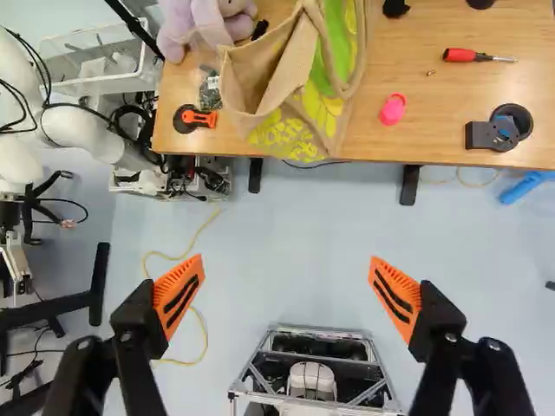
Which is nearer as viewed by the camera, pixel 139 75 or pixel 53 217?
pixel 139 75

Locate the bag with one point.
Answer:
(299, 96)

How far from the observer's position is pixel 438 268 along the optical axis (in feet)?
3.57

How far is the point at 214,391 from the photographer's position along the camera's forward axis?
1271 millimetres

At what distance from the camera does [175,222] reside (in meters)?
1.41

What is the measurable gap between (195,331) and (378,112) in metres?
1.52

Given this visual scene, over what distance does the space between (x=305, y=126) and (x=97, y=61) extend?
3.498 ft

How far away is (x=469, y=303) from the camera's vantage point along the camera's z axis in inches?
41.39

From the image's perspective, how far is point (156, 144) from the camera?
2.092 ft

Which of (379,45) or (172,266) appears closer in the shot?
(379,45)

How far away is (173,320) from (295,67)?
32.4 centimetres

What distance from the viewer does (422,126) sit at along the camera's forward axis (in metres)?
0.50

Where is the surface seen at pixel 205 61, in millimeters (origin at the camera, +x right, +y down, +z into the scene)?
(-243, -468, 616)

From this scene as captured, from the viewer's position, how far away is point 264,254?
1272mm

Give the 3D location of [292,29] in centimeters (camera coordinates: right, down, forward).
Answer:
(1.0, -26.1, 28.4)

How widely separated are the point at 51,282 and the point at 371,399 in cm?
233.4

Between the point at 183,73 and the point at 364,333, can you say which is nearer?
the point at 183,73

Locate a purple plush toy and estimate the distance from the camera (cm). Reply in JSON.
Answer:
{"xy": [203, 22], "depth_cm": 50.4}

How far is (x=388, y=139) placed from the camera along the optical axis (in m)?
0.51
